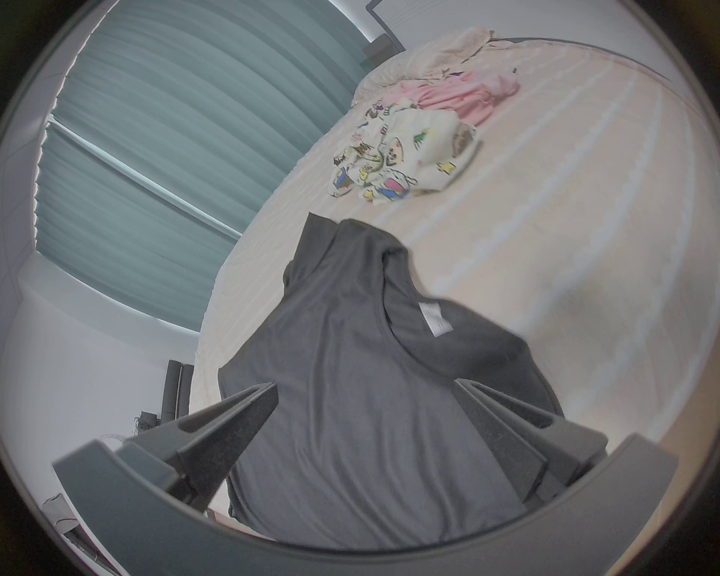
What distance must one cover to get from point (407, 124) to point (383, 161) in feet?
0.254

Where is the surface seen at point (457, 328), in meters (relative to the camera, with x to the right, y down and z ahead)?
(0.085, 0.035, 0.157)

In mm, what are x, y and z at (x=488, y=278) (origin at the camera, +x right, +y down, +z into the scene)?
(117, -8, 158)

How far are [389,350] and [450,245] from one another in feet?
0.425

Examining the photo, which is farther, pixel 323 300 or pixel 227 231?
pixel 227 231

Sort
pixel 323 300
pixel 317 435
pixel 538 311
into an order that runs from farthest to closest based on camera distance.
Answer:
pixel 323 300 > pixel 317 435 > pixel 538 311

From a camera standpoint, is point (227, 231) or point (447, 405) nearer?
point (447, 405)

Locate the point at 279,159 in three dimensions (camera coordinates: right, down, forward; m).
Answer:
(-0.589, -0.943, 1.210)

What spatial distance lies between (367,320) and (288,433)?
0.664 ft

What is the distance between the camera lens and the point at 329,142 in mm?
741

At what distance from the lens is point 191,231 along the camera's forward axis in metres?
1.276

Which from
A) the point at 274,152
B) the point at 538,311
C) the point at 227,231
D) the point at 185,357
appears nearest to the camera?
the point at 538,311

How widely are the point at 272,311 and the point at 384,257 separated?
0.272 m

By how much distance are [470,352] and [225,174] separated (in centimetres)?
170.2

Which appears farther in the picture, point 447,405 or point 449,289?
point 449,289

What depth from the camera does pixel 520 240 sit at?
5.82 inches

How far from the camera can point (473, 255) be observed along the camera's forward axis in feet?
0.576

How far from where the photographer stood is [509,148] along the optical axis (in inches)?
7.17

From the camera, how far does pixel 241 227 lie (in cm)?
145.1

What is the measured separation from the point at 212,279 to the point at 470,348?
2.197 metres

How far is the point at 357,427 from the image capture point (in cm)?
17.3

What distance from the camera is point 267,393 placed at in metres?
0.083

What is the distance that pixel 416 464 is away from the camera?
0.127 meters
